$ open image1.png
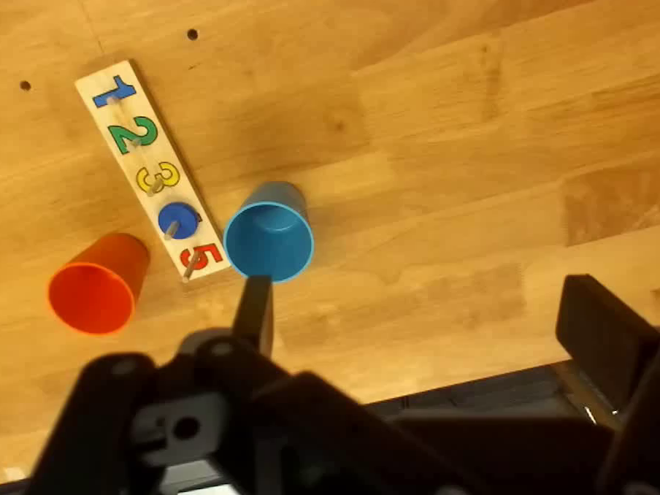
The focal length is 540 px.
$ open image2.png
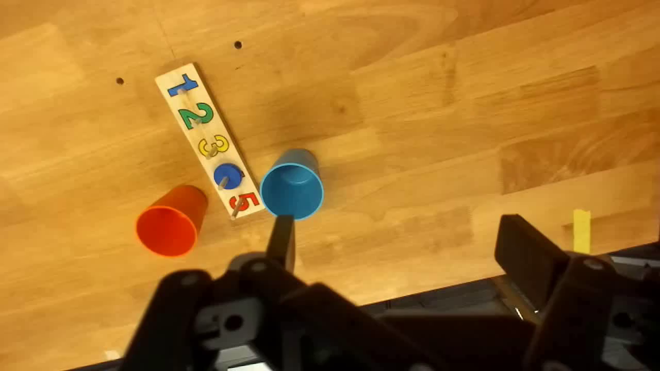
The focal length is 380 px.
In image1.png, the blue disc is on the left.
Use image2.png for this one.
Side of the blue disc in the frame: left.
